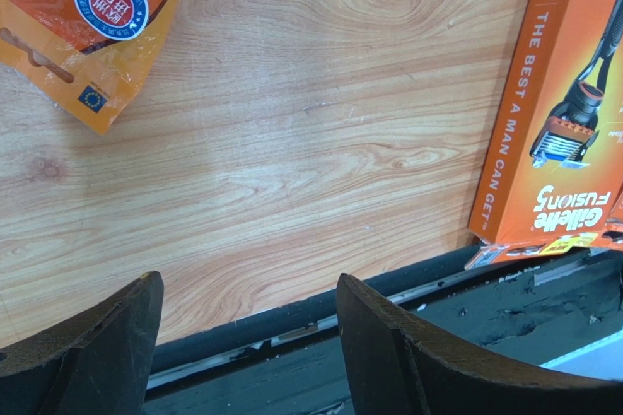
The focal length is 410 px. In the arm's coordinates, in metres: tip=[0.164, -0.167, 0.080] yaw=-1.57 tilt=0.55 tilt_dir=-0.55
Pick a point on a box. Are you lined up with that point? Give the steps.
Box: pixel (571, 122)
Spot straight below the gripper: (206, 212)
Error right in the picture ≈ 0.213 m
Error up in the picture ≈ 0.043 m
Picture right, in the arm's axes = (cos(yaw), sin(yaw)) = (cos(-1.57), sin(-1.57)) = (0.001, -1.000)
Picture up, in the arm's axes = (-sin(yaw), cos(yaw)) = (1.000, 0.001)
Move = error right × picture right + error up × picture up = 0.213 × (0.001, -1.000) + 0.043 × (1.000, 0.001) = (0.043, -0.213) m
Goal = tip + move = (0.164, -0.167) + (0.043, -0.213) = (0.207, -0.380) m
Length of the move = √(0.043² + (-0.213)²) = 0.217 m
Lined up (within 0.02 m)? 0.217 ≥ 0.02, so no
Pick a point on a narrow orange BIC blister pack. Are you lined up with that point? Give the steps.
Narrow orange BIC blister pack: pixel (81, 45)
Spot straight below the gripper: (206, 212)
Error right in the picture ≈ -0.050 m
Error up in the picture ≈ 0.079 m
Picture right, in the arm's axes = (cos(yaw), sin(yaw)) = (cos(-1.57), sin(-1.57)) = (0.001, -1.000)
Picture up, in the arm's axes = (-sin(yaw), cos(yaw)) = (1.000, 0.001)
Move = error right × picture right + error up × picture up = -0.050 × (0.001, -1.000) + 0.079 × (1.000, 0.001) = (0.079, 0.050) m
Goal = tip + move = (0.164, -0.167) + (0.079, 0.050) = (0.243, -0.117) m
Length of the move = √(0.079² + 0.050²) = 0.093 m
Lined up (within 0.02 m)? 0.093 ≥ 0.02, so no
